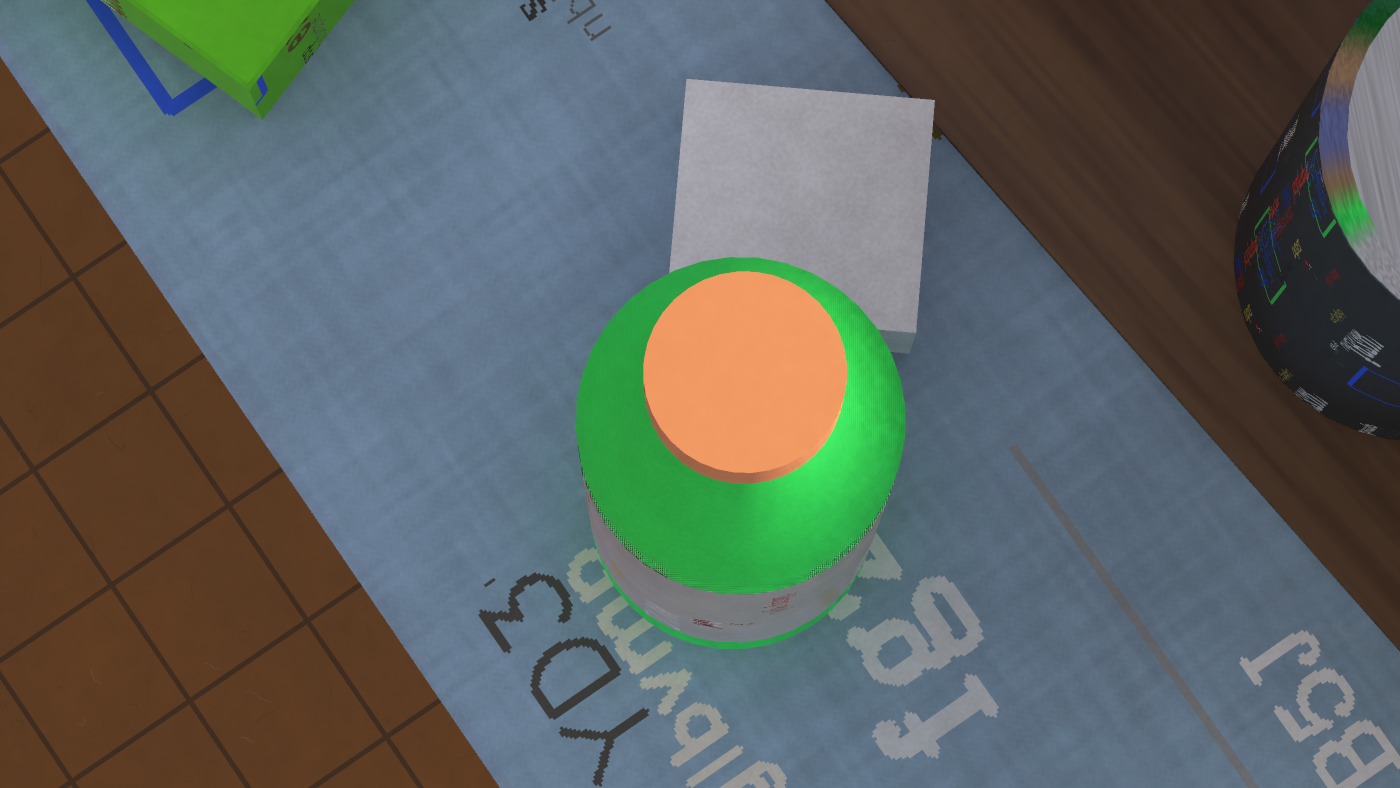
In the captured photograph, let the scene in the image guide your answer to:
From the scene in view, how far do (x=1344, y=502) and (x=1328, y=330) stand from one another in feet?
0.228

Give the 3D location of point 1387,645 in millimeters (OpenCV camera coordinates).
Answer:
(125, 46, 842)

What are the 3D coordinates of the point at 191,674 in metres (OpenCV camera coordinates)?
(-0.181, 0.100, 1.641)

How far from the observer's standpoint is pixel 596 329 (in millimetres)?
849

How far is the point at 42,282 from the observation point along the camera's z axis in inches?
65.40

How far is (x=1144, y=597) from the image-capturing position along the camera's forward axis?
843 mm

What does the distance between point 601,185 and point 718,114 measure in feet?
0.110

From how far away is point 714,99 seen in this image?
831 mm

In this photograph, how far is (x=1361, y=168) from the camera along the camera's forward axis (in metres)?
0.728

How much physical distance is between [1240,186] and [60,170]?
88.1 centimetres

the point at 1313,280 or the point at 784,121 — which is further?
the point at 784,121

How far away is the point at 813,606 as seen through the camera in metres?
0.800

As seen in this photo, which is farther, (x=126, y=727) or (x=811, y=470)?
(x=126, y=727)

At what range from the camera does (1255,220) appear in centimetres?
81.4

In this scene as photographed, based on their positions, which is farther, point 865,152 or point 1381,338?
point 865,152

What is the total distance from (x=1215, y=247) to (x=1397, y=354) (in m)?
0.092

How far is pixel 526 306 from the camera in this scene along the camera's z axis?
850mm

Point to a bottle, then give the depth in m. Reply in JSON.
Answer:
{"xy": [738, 449], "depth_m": 0.677}
